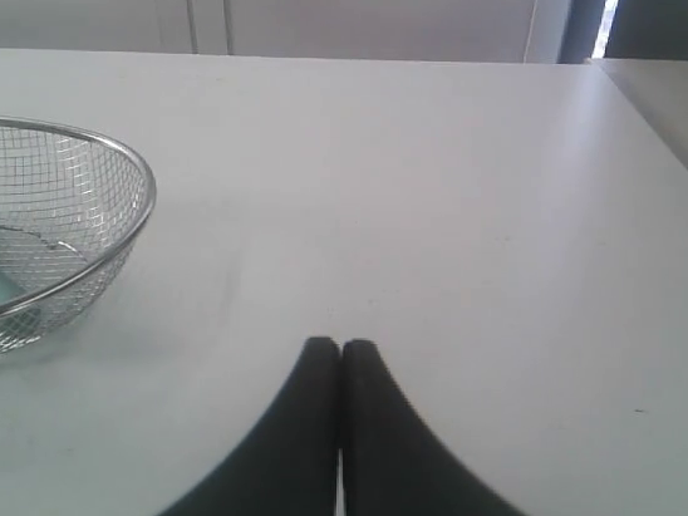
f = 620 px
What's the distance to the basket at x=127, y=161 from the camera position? Roughly 38.3 centimeters.
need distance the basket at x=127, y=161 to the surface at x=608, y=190 Roughly 35.5 centimeters.
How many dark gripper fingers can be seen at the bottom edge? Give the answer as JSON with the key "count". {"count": 2}
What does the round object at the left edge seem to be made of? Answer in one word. Metal
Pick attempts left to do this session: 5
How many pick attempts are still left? 5 pick attempts
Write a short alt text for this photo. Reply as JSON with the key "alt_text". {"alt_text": "A mostly bare pale tabletop with a round mesh container at the left and dark gripper fingers at the bottom."}
